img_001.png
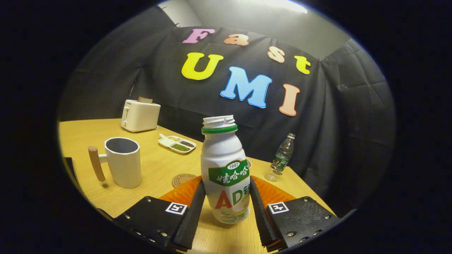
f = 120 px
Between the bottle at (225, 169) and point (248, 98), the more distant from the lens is point (248, 98).
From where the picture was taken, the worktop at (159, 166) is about 311 millimeters away.
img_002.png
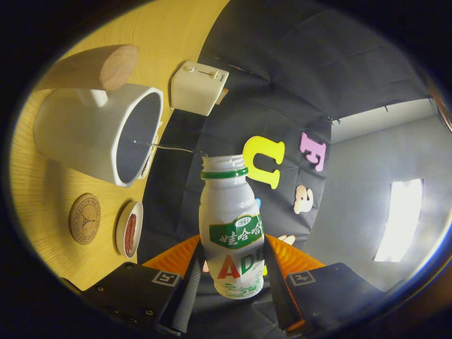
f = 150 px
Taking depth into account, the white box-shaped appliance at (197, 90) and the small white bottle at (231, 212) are 479 millimeters apart.
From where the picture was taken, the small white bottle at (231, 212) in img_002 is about 102 millimeters away.
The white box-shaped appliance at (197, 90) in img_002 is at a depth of 435 millimeters.
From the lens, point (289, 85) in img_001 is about 822 millimeters away.
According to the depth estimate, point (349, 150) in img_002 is 1813 millimeters from the camera.
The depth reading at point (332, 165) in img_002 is 2024 millimeters.
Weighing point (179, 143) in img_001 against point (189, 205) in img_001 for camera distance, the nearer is point (189, 205) in img_001.
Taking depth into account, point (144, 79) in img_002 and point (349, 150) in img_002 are 2599 millimeters apart.
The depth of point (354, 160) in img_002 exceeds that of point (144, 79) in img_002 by 1451 millimeters.
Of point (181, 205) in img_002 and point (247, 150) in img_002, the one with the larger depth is point (247, 150) in img_002.
